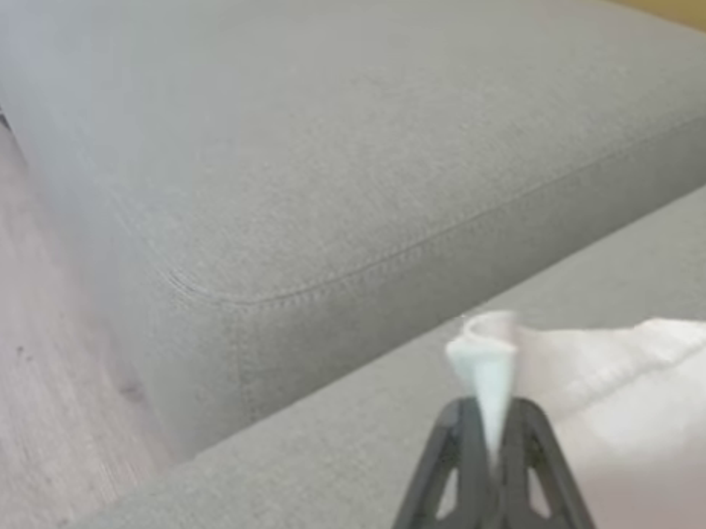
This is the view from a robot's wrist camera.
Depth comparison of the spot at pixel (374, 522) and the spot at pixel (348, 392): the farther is the spot at pixel (348, 392).
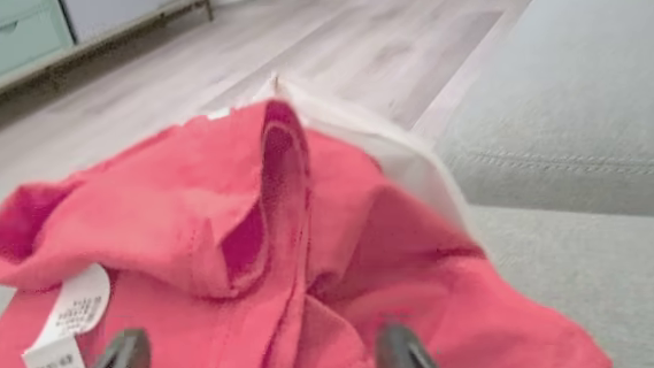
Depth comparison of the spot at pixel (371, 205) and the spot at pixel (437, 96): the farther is the spot at pixel (437, 96).
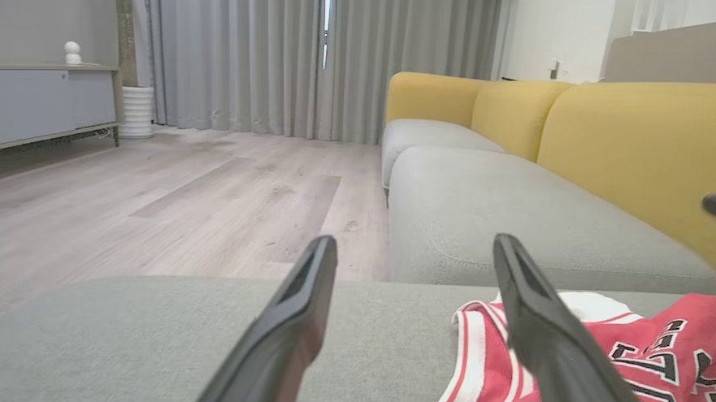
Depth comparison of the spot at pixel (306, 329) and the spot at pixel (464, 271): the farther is the spot at pixel (464, 271).
